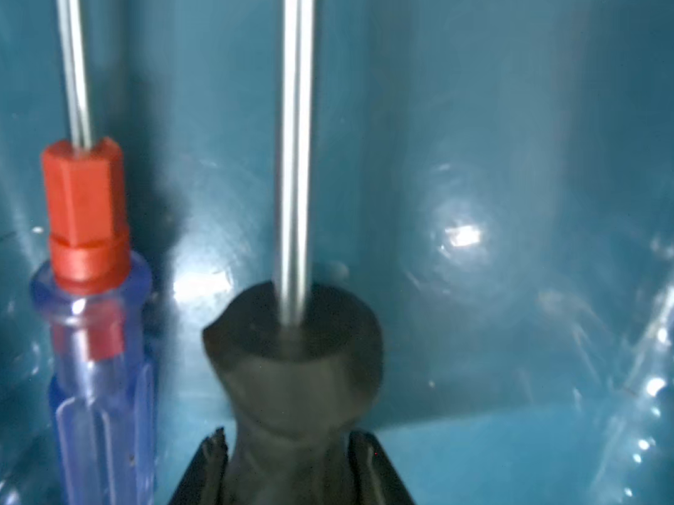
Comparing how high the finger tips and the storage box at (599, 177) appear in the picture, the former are lower.
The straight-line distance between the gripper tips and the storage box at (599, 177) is 8.3 cm.
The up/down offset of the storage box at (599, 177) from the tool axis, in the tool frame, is 6.0 cm up.
